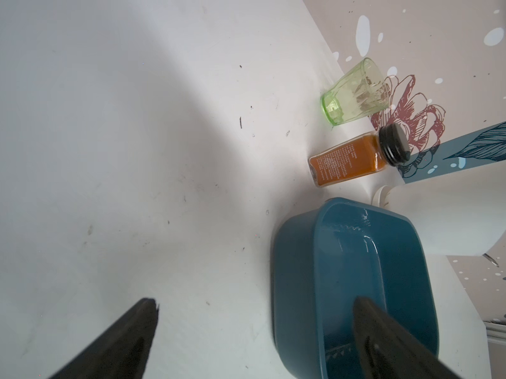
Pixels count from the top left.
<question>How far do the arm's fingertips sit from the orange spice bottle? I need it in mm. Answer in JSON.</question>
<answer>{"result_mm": 205}</answer>
